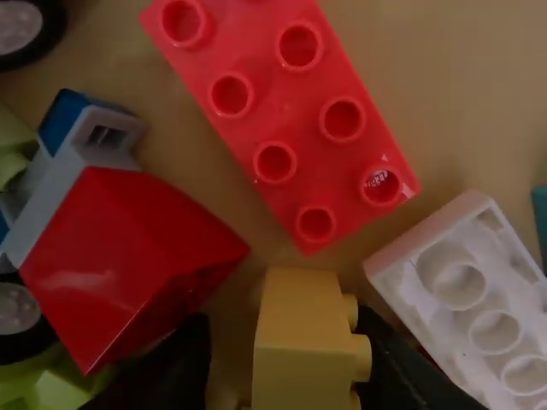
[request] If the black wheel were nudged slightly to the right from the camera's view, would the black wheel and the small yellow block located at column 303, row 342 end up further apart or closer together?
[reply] closer together
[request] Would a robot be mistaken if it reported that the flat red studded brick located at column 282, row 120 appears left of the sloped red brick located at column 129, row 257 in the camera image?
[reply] yes
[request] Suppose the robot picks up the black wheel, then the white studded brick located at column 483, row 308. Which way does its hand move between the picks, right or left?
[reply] right
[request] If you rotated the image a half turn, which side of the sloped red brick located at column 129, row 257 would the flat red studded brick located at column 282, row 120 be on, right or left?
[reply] left
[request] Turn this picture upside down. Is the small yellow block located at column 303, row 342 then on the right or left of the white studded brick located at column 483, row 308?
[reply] right
